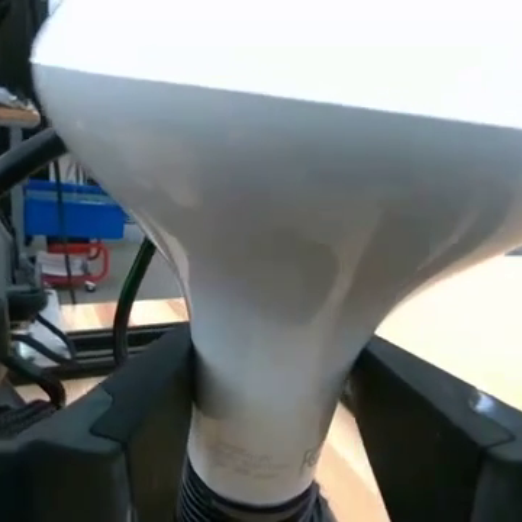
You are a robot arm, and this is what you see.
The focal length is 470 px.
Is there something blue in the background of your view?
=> Yes, on the left.
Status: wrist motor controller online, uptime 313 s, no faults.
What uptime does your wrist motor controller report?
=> 313 s
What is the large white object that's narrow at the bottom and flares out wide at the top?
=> A light bulb.
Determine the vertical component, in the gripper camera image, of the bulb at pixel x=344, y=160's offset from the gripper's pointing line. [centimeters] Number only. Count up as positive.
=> +4.8
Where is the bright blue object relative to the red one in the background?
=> The blue object is just above the red one.
